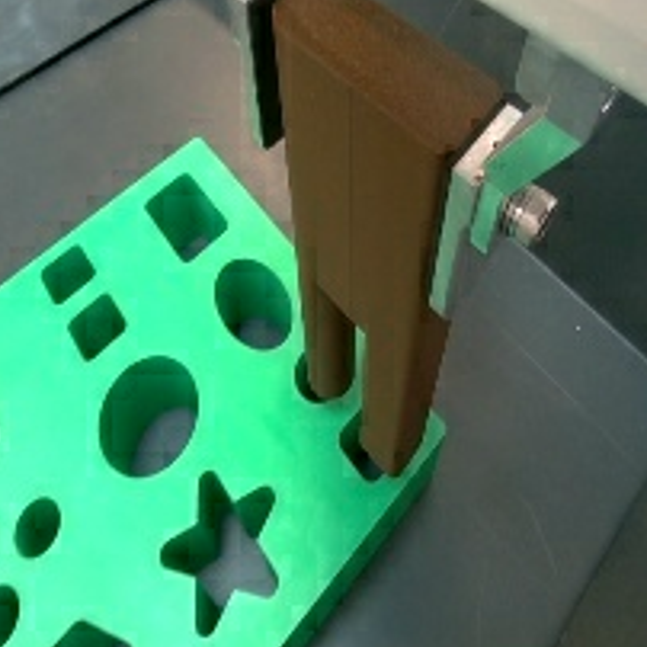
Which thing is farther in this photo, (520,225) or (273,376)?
(273,376)

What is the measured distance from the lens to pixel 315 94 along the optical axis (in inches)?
5.11

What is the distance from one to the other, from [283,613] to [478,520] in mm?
123

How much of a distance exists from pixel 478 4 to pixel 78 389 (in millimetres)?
295

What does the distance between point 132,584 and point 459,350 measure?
216 millimetres

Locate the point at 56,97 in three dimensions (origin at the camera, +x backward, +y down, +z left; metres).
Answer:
(-0.451, -0.155, 0.244)

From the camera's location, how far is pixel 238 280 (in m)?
0.318

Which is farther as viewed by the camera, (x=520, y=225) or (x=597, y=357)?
(x=597, y=357)

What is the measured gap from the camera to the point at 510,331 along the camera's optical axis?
334mm

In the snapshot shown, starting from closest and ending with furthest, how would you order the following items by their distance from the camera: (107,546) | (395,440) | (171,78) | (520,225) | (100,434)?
(520,225), (395,440), (107,546), (100,434), (171,78)

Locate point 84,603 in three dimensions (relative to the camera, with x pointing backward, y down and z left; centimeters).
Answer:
(-22.8, 9.4, 10.7)

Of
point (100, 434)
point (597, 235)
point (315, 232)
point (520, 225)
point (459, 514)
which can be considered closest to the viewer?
point (520, 225)

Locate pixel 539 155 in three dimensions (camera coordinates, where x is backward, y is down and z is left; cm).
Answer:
(-9.6, -2.5, -4.2)

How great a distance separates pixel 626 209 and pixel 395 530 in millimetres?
199

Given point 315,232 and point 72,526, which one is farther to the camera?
point 72,526

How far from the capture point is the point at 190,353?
0.279 metres

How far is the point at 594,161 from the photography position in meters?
0.296

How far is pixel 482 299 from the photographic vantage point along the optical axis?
1.133 feet

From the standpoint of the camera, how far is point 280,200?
0.392 meters

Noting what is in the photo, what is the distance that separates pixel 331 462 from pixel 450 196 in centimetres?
15.9

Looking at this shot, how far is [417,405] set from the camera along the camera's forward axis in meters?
0.188

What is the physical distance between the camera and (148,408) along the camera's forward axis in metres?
0.306

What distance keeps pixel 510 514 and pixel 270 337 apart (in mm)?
168
